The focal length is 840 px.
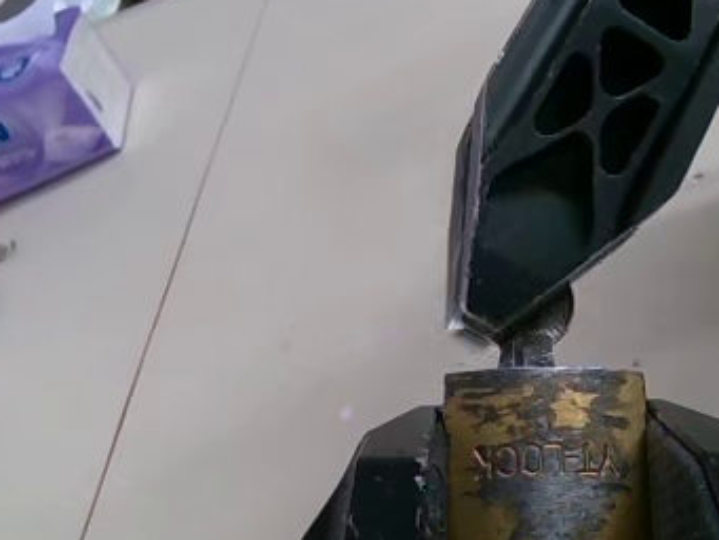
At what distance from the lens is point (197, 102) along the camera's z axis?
1.720 feet

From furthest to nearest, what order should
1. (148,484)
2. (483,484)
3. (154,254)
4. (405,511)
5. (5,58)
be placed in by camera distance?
(5,58) → (154,254) → (148,484) → (483,484) → (405,511)

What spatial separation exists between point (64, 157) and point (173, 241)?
13.6 centimetres

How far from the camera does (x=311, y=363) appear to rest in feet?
0.985

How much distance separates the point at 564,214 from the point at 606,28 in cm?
2.5

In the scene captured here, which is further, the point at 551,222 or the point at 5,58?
the point at 5,58

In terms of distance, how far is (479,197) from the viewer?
4.12 inches

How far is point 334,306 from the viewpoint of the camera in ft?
1.047

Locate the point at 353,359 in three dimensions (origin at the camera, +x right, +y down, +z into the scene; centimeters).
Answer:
(-0.2, 3.2, 29.2)

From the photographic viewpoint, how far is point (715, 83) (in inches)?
4.32

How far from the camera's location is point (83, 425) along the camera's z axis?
333 millimetres

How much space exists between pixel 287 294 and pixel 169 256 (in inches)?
3.42

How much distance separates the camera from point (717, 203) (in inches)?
10.66

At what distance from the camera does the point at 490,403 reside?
0.094 meters

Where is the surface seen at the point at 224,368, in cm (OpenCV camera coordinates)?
(-5.0, 3.8, 32.0)

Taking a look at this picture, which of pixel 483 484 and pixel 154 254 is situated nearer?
pixel 483 484

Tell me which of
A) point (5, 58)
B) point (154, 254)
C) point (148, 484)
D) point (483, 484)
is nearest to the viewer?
point (483, 484)

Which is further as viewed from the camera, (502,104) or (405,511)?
(502,104)

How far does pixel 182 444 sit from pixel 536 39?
0.227 m

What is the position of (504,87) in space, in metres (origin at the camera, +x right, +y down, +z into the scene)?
(0.019, -0.023, 0.109)

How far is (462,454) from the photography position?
9.3cm

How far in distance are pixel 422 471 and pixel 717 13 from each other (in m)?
0.075

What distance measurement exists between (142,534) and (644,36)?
0.756 feet
